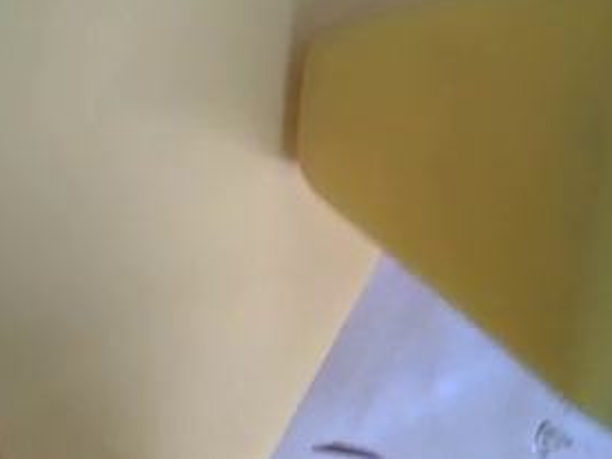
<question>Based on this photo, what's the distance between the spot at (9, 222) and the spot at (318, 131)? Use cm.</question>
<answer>The straight-line distance between the spot at (9, 222) and the spot at (318, 131) is 3.0 centimetres.</answer>
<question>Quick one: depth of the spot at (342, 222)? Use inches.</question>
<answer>In this image, the depth of the spot at (342, 222) is roughly 3.8 inches.</answer>
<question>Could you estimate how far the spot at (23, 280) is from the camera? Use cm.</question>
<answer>In this image, the depth of the spot at (23, 280) is roughly 7.2 centimetres.</answer>
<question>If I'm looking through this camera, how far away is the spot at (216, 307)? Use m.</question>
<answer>From where the picture was taken, the spot at (216, 307) is about 0.087 metres away.</answer>
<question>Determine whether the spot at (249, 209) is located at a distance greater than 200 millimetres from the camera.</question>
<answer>no</answer>
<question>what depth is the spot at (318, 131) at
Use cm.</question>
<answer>From where the picture was taken, the spot at (318, 131) is about 8.4 centimetres away.</answer>
